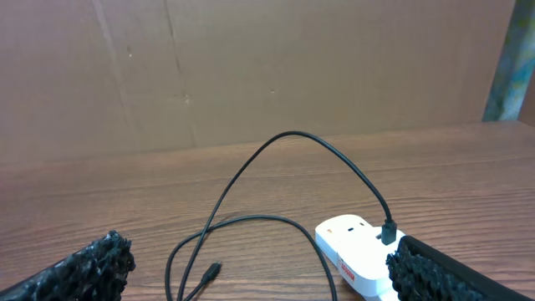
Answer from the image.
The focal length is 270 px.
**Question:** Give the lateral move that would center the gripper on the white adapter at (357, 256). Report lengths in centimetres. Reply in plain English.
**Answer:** The lateral move that lines the hand up with the white adapter at (357, 256) is 8.4 cm right.

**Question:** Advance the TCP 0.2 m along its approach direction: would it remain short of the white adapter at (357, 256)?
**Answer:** nope

